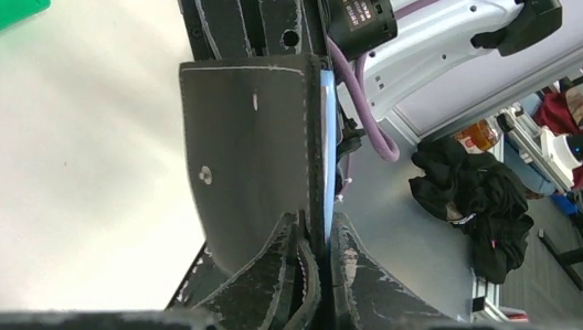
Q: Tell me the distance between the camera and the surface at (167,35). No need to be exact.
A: It's about 66 cm away.
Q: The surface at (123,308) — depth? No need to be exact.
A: It's 48 cm away.
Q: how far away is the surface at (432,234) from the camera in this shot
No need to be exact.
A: Around 88 cm.
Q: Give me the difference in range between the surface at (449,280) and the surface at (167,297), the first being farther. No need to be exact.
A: 35 cm, approximately.
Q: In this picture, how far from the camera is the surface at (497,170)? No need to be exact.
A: It's 96 cm away.
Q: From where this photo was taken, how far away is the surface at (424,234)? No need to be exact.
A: It's about 87 cm away.
